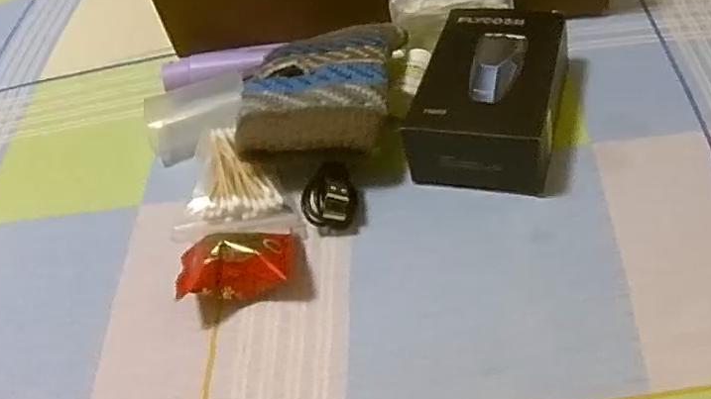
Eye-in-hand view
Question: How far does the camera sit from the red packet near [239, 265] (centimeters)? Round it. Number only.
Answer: 40

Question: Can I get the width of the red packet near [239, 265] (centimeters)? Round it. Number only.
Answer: 4

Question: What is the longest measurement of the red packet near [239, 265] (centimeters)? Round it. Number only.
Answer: 7

